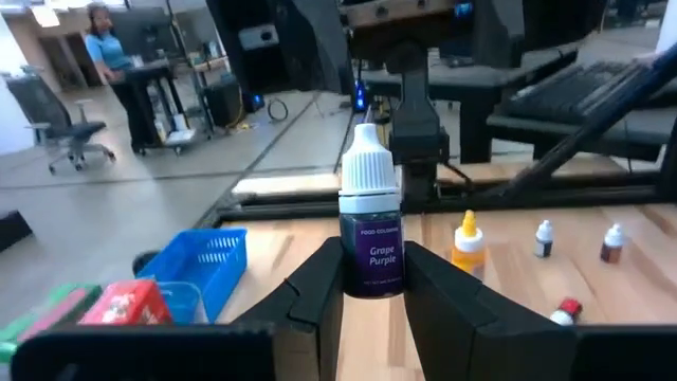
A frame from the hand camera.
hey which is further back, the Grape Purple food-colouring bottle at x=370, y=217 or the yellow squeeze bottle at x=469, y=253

I'd go with the yellow squeeze bottle.

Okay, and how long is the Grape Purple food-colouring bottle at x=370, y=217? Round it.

5 cm, roughly.

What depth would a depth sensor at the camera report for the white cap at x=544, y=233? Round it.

About 43 cm.

